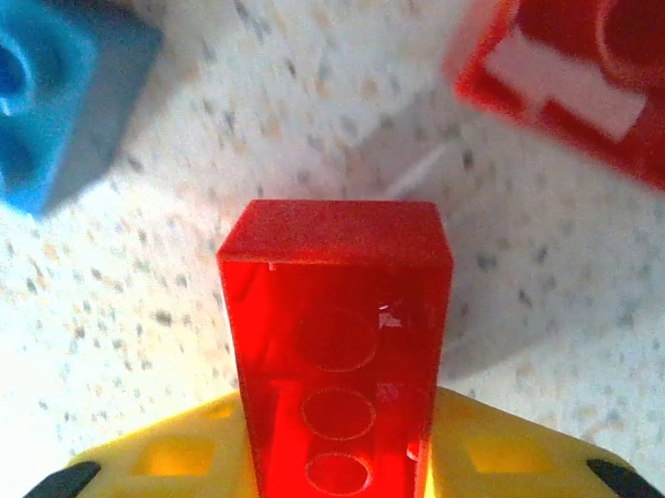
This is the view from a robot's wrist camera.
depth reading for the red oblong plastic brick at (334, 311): 3 inches.
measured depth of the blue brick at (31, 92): 2 inches.
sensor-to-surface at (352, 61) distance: 3 inches.
